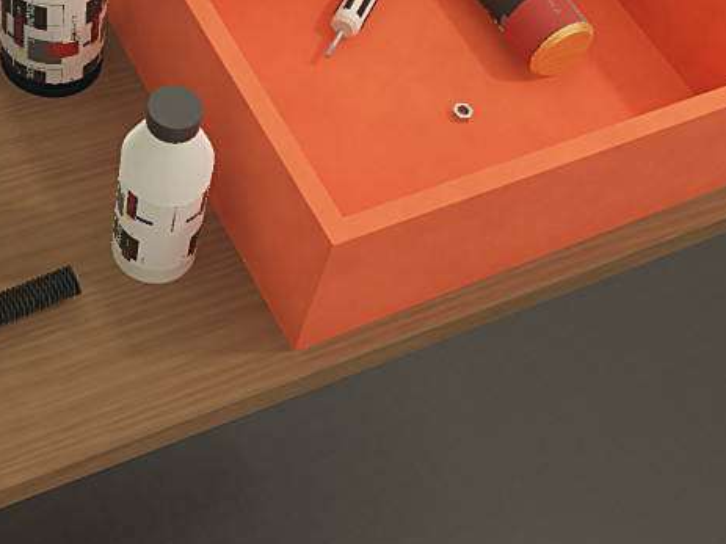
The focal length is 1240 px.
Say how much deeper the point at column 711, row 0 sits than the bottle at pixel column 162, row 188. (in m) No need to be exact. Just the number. 0.22
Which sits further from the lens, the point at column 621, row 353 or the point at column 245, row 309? point at column 621, row 353
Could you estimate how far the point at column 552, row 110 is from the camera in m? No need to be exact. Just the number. 0.91
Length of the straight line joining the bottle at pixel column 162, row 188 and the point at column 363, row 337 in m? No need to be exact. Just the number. 0.17
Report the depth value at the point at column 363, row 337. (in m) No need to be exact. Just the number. 0.78
